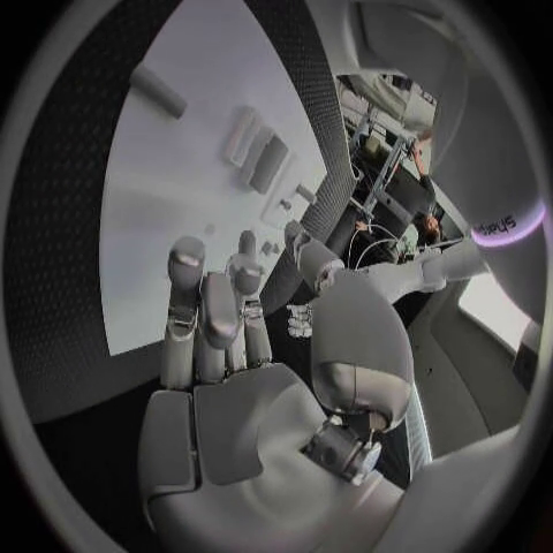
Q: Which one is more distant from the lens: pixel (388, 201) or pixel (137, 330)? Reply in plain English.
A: Of pixel (388, 201) and pixel (137, 330), the one sitting further away is pixel (388, 201).
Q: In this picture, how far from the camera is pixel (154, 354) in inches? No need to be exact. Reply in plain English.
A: Along the camera's viewing axis, pixel (154, 354) is 10 inches out.
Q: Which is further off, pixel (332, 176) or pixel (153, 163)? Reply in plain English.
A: Of the pair pixel (332, 176) and pixel (153, 163), the one farther out is pixel (332, 176).
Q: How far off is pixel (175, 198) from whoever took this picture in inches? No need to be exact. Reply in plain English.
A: The depth at pixel (175, 198) is 5 inches.
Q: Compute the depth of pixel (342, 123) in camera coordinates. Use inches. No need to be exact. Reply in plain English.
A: The camera is separated from pixel (342, 123) by 11 inches.
